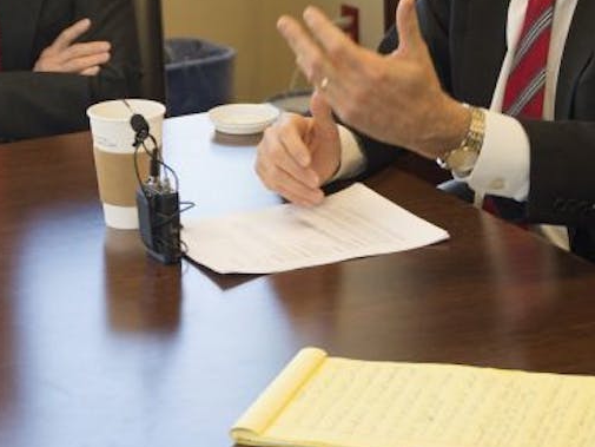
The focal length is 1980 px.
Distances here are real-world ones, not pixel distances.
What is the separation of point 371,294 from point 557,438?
1.47 ft

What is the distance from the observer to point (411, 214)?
2526 mm

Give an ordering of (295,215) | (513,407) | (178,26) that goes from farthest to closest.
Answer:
(178,26)
(295,215)
(513,407)

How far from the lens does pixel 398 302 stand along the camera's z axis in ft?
7.24

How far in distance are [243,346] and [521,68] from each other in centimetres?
82

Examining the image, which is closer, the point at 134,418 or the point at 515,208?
the point at 134,418

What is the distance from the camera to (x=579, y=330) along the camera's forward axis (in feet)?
6.89

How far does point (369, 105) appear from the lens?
2279 millimetres

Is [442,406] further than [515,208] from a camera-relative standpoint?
No

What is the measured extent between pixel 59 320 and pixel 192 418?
0.33 meters

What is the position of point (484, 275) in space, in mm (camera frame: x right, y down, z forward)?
(217, 60, 2285)

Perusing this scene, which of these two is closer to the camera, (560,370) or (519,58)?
(560,370)

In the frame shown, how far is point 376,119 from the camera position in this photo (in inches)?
90.3

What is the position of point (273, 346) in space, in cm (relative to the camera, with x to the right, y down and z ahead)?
(-2, 13, 209)

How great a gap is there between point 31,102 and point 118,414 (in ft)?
4.16

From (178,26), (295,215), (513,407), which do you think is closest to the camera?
(513,407)

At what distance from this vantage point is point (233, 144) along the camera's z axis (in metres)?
2.87

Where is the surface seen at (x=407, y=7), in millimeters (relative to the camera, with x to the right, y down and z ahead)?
(136, -269, 2453)

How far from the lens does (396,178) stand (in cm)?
271

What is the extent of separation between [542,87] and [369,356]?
78cm

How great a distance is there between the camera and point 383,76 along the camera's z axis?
2.27 metres

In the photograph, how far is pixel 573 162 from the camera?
7.74 feet

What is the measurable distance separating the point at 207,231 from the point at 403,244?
0.25m
